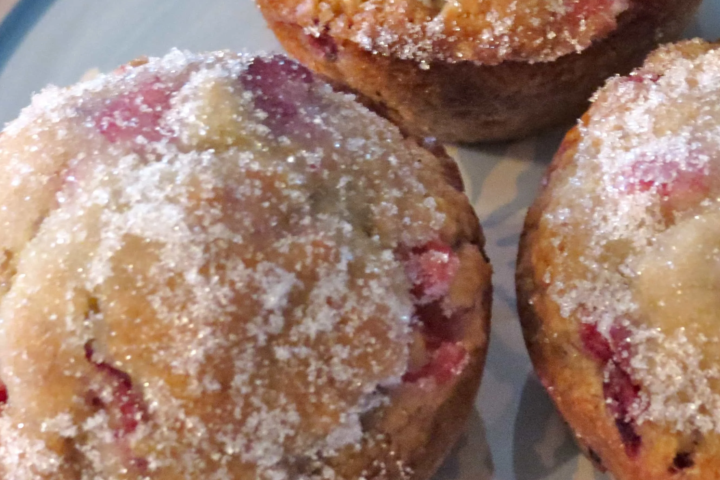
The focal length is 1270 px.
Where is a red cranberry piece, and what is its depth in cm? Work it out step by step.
Pixel: (118, 397)
Edges: (89, 342), (134, 430)
Size in pixels = sqrt((134 - 89)^2 + (430 - 342)^2) = 99 px
Real size ≈ 1.2 cm
Distance from the camera = focal length * real size / size in pixels = 1270 * 1.2 / 99 = 15.4 cm
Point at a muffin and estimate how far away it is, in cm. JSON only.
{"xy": [201, 324], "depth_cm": 15.0}
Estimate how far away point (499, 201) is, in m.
0.201
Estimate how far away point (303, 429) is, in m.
0.151
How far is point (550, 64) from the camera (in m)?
0.179
